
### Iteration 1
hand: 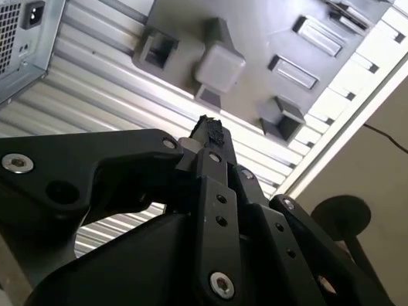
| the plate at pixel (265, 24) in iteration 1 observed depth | 322 millimeters |

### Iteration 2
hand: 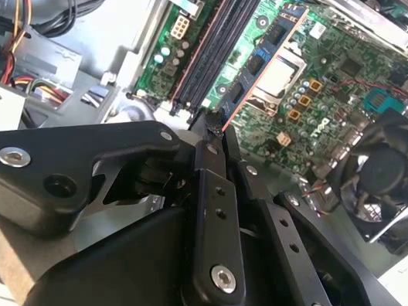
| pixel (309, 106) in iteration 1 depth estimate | 373 millimeters |
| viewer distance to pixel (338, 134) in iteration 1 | 407 millimeters |
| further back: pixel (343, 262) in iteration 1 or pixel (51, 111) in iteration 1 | pixel (51, 111) in iteration 1 |
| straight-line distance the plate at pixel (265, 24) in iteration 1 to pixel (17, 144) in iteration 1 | 304 millimeters |
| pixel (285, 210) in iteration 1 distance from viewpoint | 110 millimeters |
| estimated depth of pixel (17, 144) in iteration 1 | 74 millimeters |
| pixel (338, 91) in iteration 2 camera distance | 325 millimeters |
